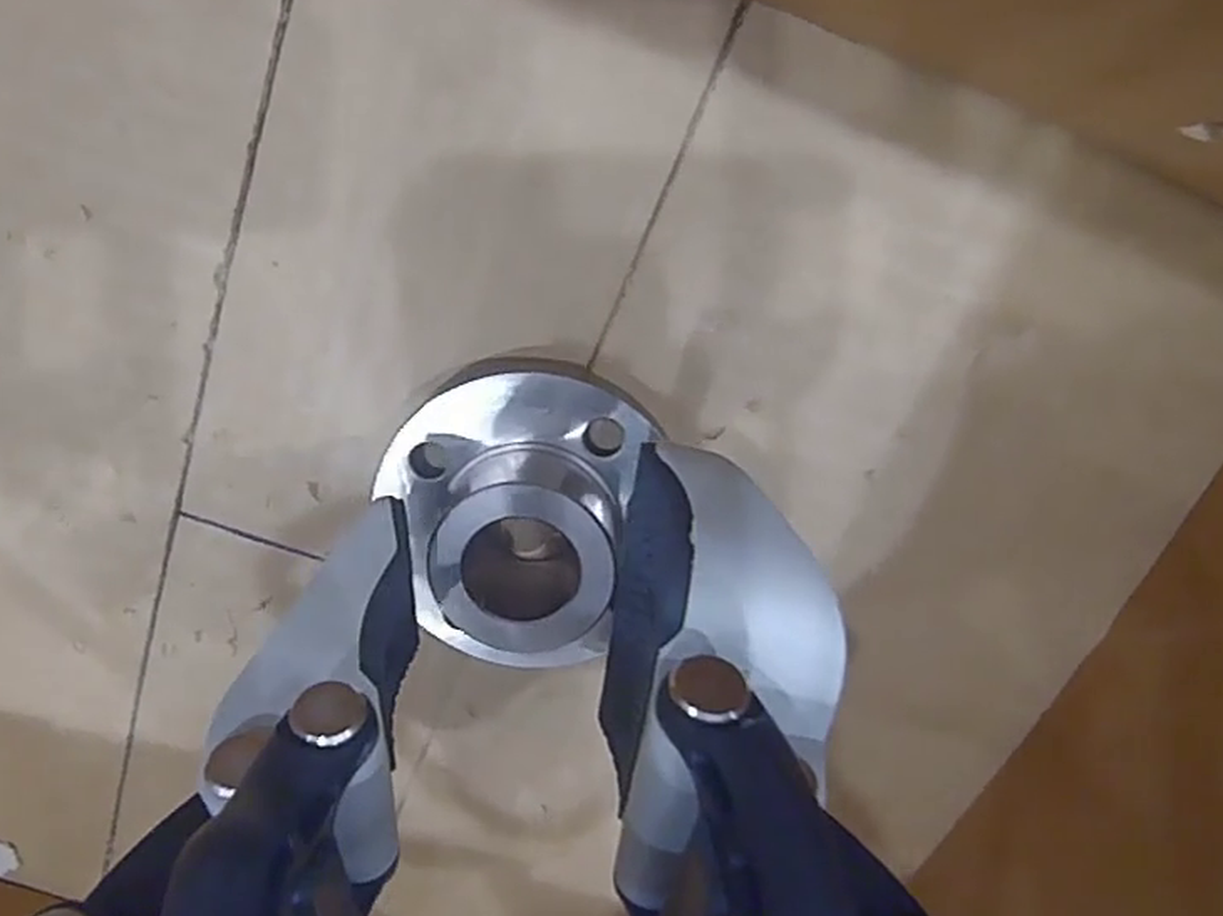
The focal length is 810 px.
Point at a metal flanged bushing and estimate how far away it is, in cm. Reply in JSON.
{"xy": [516, 464], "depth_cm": 12.7}
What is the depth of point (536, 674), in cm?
15.9
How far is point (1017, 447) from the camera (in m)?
0.137
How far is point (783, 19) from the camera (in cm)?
11.1
